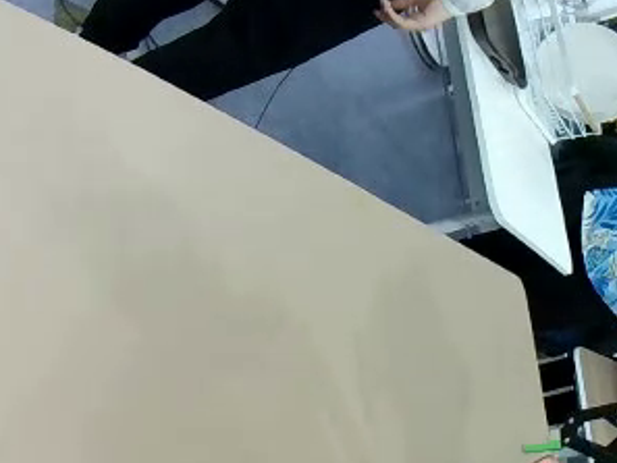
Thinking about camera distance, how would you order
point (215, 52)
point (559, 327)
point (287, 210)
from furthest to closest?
point (559, 327), point (215, 52), point (287, 210)

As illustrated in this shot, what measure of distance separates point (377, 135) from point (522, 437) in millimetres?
1965

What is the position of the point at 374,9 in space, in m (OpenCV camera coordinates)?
(0.097, -0.351, 1.154)

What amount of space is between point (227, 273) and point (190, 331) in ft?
0.23

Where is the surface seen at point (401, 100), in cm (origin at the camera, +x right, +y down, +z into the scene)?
(39.7, -57.5, 325.3)

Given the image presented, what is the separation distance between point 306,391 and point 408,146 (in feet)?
8.64

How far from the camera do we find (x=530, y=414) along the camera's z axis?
1.14 meters

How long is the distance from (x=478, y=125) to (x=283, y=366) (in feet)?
2.84

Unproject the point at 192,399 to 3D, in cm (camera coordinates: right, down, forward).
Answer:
(-8.1, 11.3, 50.6)

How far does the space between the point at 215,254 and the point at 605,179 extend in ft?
5.48

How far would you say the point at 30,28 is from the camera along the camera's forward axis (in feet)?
1.51

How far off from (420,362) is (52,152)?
513mm

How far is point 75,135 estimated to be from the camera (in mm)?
476

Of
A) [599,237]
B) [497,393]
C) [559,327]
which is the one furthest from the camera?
[559,327]

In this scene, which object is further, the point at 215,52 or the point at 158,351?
the point at 215,52

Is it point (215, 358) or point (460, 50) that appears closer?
point (215, 358)

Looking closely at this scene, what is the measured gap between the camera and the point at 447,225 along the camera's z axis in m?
1.59

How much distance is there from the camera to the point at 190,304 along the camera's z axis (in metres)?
0.53

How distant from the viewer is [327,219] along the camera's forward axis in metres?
0.74

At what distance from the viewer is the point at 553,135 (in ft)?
6.03

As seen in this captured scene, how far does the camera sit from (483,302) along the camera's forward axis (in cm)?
106.2

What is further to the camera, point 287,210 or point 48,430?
point 287,210

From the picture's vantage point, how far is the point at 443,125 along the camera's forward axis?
3634 mm
